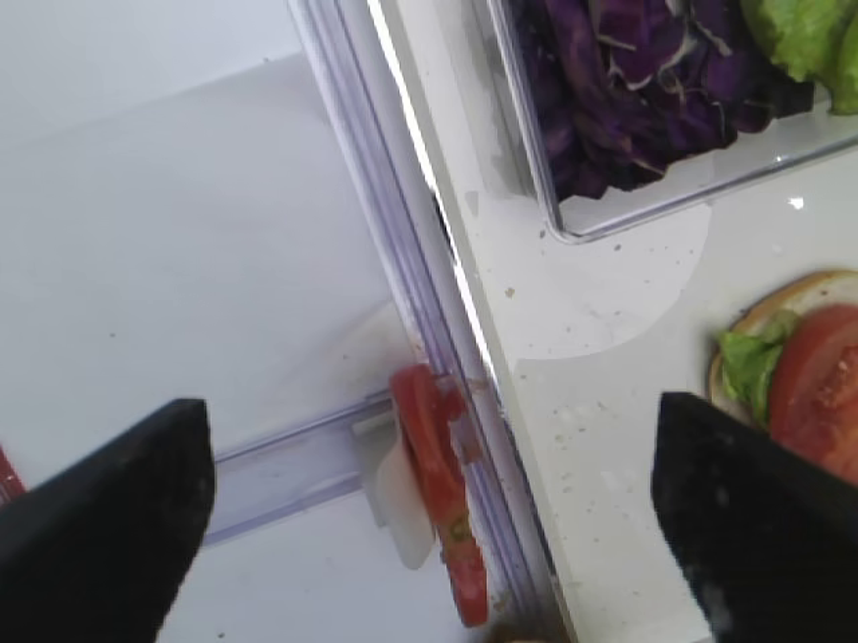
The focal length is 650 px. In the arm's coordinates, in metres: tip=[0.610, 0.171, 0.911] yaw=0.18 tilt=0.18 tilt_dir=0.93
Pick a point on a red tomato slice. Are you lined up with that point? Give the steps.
Red tomato slice: at (814, 382)
Going straight down, the gripper lands at: (384, 279)
Offset right in the image ≈ 0.153 m
Offset up in the image ≈ -0.036 m
Image right, in the arm's axes = (cos(yaw), sin(yaw)) = (cos(0.18), sin(0.18)) = (0.984, 0.179)
Image up, in the arm's axes = (-sin(yaw), cos(yaw)) = (-0.179, 0.984)
Move = offset right × image right + offset up × image up = 0.153 × (0.984, 0.179) + (-0.036) × (-0.179, 0.984) = (0.157, -0.008) m
Goal = tip + move = (0.610, 0.171) + (0.157, -0.008) = (0.767, 0.163) m
Distance to move = √(0.157² + (-0.008)²) = 0.157 m
Lined up (within 0.02 m)? 0.157 ≥ 0.02, so no
